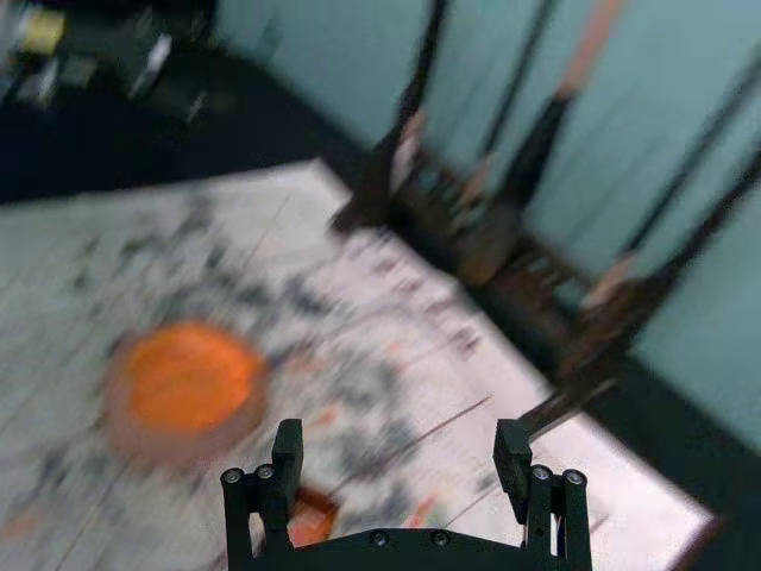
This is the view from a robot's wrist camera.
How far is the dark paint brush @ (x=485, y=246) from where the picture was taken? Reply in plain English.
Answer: About 32.2 cm from the camera.
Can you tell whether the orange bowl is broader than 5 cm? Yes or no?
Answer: yes
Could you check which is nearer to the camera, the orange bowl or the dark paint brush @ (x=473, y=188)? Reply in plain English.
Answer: Looks like the orange bowl.
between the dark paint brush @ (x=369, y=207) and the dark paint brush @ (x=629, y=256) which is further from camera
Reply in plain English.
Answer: The dark paint brush @ (x=369, y=207) is more distant.
